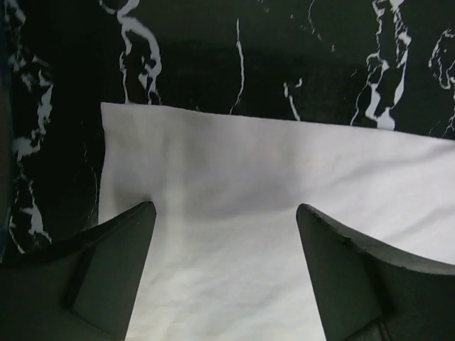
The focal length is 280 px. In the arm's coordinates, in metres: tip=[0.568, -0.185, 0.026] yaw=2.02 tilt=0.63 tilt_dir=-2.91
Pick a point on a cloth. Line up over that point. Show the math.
Cloth: pixel (285, 177)
Spot straight below the gripper: (222, 203)
Gap right in the picture ≈ 0.036 m
Gap up in the picture ≈ 0.014 m
Picture right, in the arm's axes = (cos(yaw), sin(yaw)) = (cos(2.02), sin(2.02)) = (-0.434, 0.901)
Picture up, in the arm's axes = (-sin(yaw), cos(yaw)) = (-0.901, -0.434)
Move = gap right · picture right + gap up · picture up = 0.036 · (-0.434, 0.901) + 0.014 · (-0.901, -0.434) = (-0.028, 0.026) m
Goal = tip + move = (0.568, -0.185) + (-0.028, 0.026) = (0.540, -0.159) m
Length of the move = √((-0.028)² + 0.026²) = 0.038 m
Lined up to begin with (within 0.02 m)? 0.038 ≥ 0.02, so no
